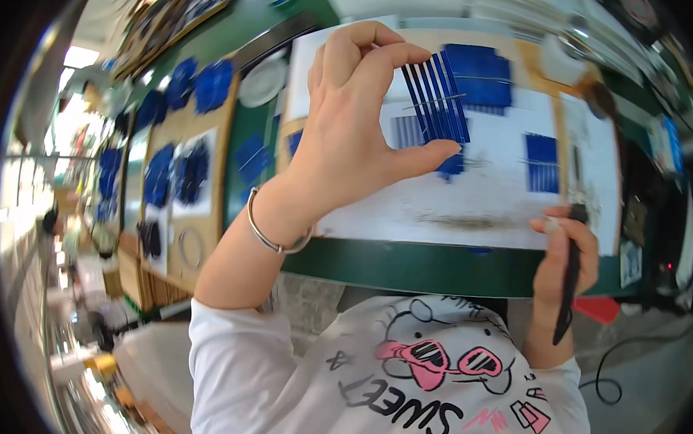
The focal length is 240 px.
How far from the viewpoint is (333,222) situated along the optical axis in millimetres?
288

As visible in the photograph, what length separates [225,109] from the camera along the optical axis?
36.6cm

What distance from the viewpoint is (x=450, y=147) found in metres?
0.151

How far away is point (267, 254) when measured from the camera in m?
0.190

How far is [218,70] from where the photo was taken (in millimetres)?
364

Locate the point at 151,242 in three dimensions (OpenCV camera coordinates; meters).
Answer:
(-0.478, 0.054, 0.440)

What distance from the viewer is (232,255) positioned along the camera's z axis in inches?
7.66

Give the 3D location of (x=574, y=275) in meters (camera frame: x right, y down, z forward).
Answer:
(0.203, 0.051, 0.137)

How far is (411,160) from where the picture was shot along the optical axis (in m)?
0.149

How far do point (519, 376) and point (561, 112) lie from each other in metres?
0.329

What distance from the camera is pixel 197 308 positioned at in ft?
0.707

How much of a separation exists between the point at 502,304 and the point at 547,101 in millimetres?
340

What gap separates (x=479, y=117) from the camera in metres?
0.223

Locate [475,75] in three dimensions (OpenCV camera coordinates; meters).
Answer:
(0.144, -0.167, 0.213)

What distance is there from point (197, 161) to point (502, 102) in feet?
1.574
